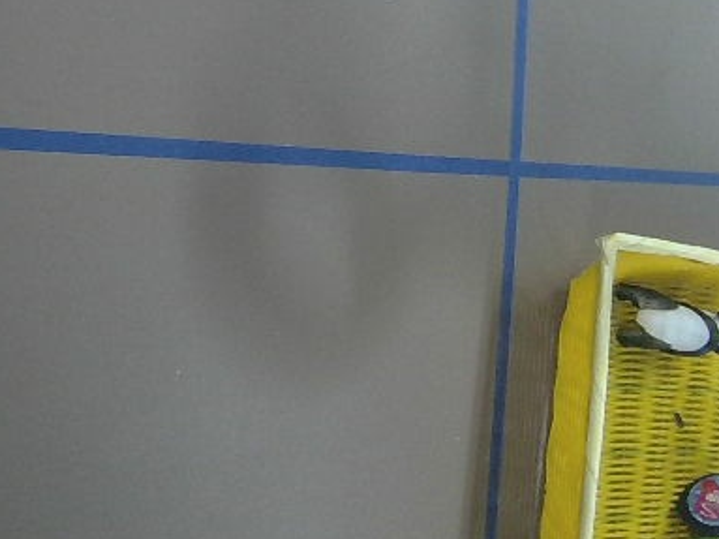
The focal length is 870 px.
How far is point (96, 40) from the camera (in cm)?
41.8
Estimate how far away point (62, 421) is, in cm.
41.3
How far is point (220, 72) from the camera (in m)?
0.45
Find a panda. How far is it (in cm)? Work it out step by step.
Location: (673, 327)
Endpoints: (665, 350), (674, 300)
Apparent span = √((674 - 665)² + (350 - 300)²) = 51 px
True span ≈ 3.4 cm
Distance = focal length · true span / apparent span = 870 · 3.4 / 51 = 58.0 cm
